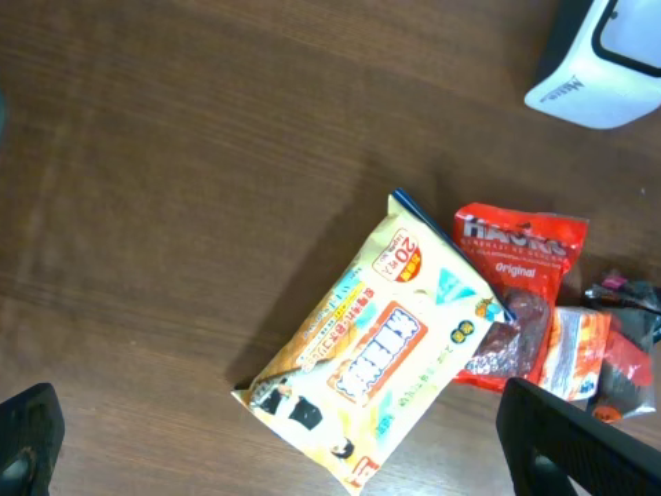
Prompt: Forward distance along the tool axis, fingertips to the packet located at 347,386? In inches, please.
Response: 7.6 inches

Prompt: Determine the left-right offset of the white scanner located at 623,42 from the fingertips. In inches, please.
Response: Right: 9.8 inches

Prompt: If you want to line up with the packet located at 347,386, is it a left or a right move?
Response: Right

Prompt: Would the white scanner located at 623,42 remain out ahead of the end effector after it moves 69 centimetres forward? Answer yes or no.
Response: No

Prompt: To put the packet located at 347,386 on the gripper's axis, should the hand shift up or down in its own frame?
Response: Down

